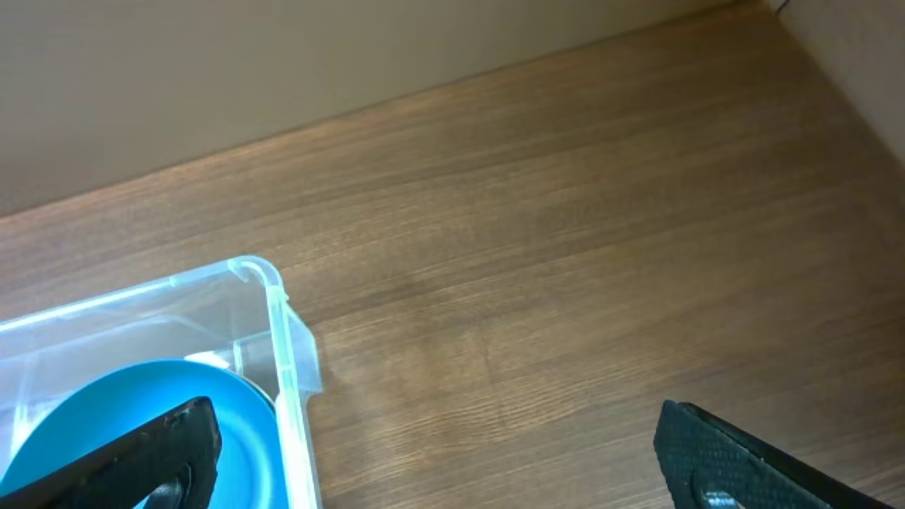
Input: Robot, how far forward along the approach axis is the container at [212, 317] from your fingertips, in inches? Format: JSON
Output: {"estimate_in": 9.6}
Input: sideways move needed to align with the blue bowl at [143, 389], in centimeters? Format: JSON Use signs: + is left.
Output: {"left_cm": 24.8}
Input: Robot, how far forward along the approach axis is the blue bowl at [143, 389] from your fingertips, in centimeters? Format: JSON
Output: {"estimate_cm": 21.5}
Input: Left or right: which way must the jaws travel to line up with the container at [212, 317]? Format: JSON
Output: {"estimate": "left"}
